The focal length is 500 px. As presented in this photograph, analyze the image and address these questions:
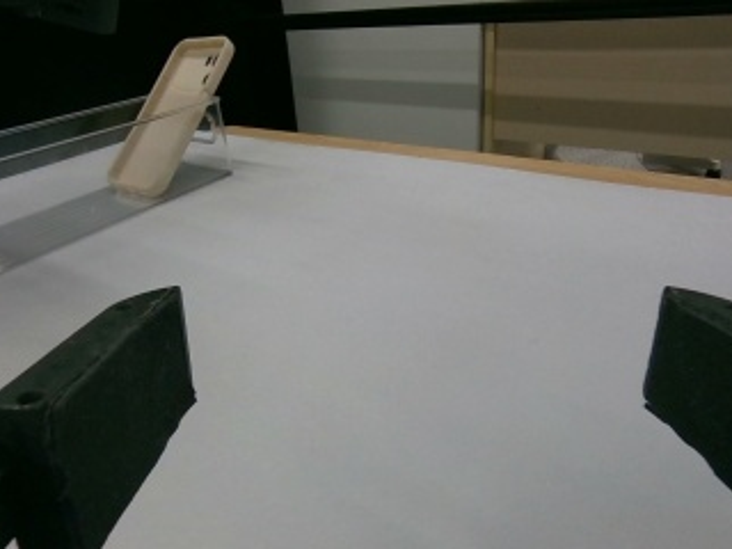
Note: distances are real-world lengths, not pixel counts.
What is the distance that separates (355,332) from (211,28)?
1363mm

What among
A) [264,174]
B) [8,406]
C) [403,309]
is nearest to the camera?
[8,406]

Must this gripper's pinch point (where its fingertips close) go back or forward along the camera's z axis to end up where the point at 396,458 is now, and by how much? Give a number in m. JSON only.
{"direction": "forward", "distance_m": 0.075}

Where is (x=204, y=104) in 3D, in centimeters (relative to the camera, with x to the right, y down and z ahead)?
(-14.6, -15.4, 45.0)

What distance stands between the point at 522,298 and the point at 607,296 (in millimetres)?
44

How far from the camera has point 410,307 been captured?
0.27 meters

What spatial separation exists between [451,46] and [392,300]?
138.5 cm

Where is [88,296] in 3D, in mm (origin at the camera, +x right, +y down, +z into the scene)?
(-176, 14, 314)

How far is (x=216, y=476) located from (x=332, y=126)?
1.77 m

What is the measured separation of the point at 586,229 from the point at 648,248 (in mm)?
40

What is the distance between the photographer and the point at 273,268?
324 millimetres

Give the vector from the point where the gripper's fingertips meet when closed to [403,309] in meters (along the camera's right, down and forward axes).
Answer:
(0.011, 0.011, 0.159)

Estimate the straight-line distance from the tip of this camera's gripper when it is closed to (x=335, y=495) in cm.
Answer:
9.7

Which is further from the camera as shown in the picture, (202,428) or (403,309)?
(403,309)

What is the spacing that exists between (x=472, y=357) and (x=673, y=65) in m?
1.31

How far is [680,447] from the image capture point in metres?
0.18

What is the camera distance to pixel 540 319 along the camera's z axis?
0.25m

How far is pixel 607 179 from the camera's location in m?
0.46

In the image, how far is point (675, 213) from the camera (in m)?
0.34

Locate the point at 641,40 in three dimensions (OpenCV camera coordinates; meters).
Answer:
(0.680, -0.578, 1.210)

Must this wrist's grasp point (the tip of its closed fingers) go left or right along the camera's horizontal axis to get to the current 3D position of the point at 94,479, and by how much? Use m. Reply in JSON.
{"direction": "left", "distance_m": 0.045}

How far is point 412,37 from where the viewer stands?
4.957ft

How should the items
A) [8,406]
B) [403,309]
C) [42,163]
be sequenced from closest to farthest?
[8,406]
[403,309]
[42,163]

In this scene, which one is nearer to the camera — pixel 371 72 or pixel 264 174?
pixel 264 174

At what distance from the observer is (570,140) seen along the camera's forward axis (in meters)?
1.43

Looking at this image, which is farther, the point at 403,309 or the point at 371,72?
the point at 371,72

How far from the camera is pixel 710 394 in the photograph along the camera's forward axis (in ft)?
0.27
